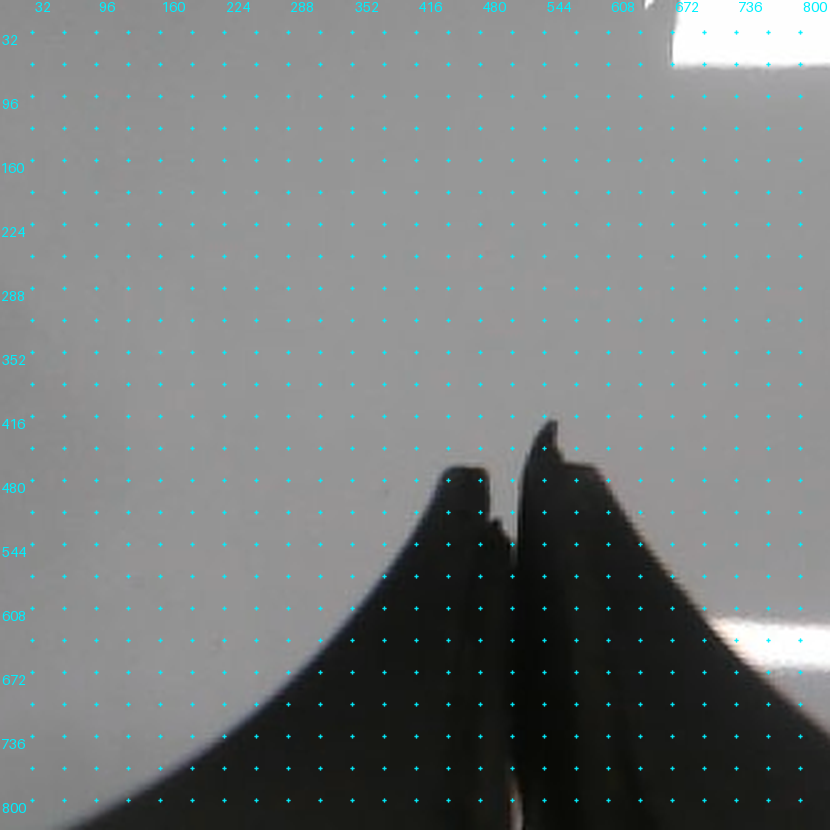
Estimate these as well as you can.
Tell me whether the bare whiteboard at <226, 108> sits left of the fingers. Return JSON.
{"estimate": true}

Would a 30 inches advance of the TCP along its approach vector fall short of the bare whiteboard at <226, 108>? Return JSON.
{"estimate": false}

